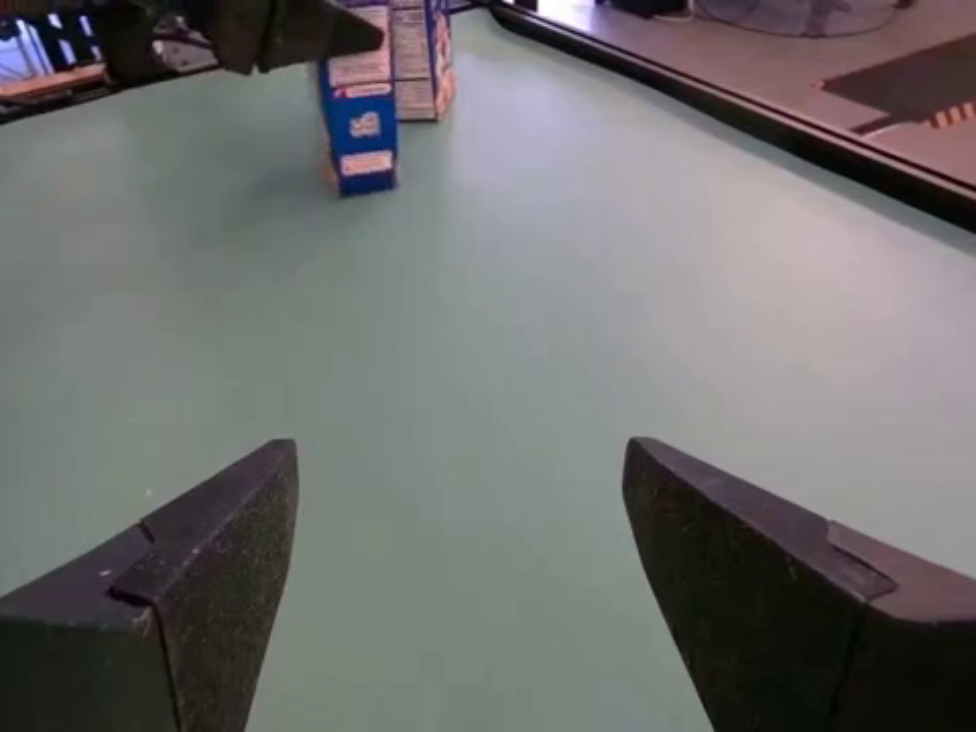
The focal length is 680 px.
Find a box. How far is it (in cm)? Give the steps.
Position in the image: (352, 78)
Edges: (319, 100), (392, 94)
Size in pixels = √((392 - 319)² + (100 - 94)²) = 73 px
True size ≈ 4.6 cm
Distance = focal length × true size / size in pixels = 680 × 4.6 / 73 = 42.8 cm
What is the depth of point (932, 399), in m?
0.283
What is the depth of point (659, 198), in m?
0.423
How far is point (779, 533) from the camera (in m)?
0.078
